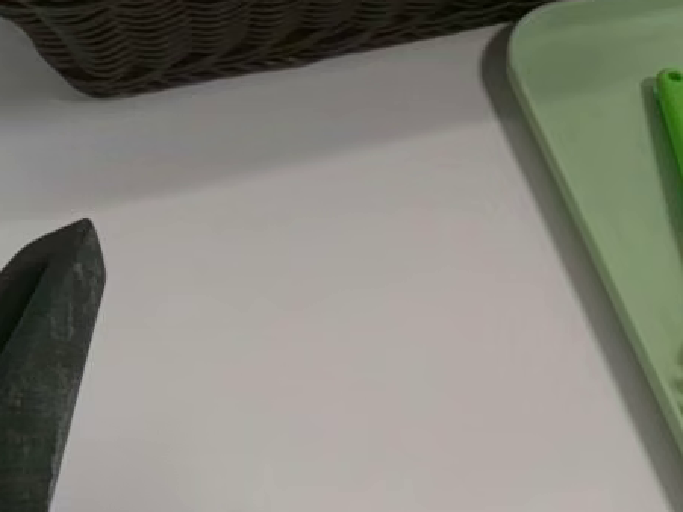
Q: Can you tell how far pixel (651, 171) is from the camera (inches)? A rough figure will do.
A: 15 in
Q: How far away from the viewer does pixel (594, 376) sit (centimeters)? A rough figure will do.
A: 33 cm
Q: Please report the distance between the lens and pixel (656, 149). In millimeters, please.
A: 385 mm
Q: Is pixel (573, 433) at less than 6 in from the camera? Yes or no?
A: no
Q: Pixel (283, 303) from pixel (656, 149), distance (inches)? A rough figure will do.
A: 6 in
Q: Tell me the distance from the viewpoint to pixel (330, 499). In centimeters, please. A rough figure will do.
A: 31 cm
